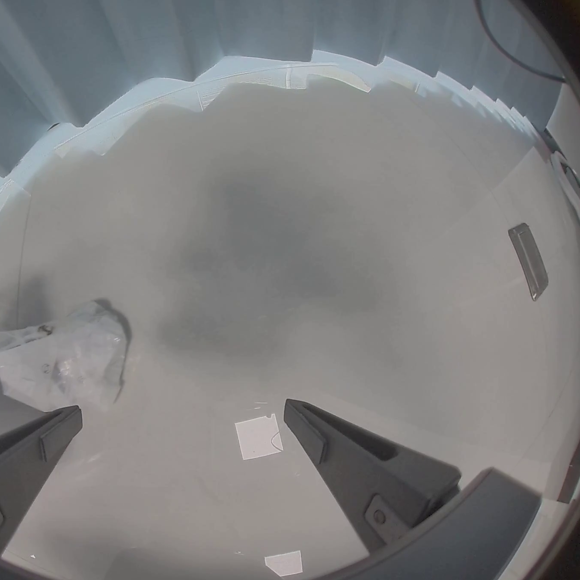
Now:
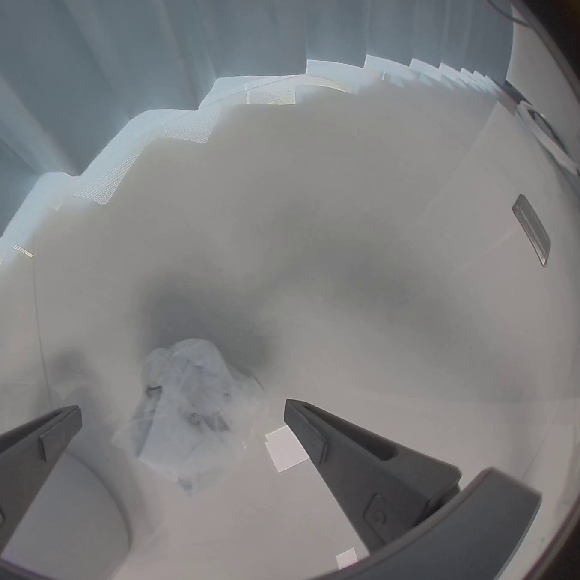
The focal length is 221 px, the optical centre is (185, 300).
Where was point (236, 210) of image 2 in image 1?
[201, 169]
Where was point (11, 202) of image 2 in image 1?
[22, 145]
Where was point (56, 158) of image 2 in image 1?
[64, 111]
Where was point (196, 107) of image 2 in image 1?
[194, 80]
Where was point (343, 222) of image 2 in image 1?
[297, 190]
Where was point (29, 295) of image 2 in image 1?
[21, 225]
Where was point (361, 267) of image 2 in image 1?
[302, 231]
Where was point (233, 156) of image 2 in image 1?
[216, 124]
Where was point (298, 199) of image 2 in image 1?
[259, 165]
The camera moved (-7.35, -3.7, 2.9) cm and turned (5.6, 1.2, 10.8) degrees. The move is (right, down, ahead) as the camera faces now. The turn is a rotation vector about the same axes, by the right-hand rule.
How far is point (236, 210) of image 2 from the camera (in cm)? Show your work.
Match in image 1: (201, 169)
Lens distortion: too large to triangulate
Estimated depth ≈ 24.1 cm
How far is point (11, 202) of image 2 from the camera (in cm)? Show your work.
Match in image 1: (22, 145)
Lens distortion: too large to triangulate
Estimated depth ≈ 31.6 cm
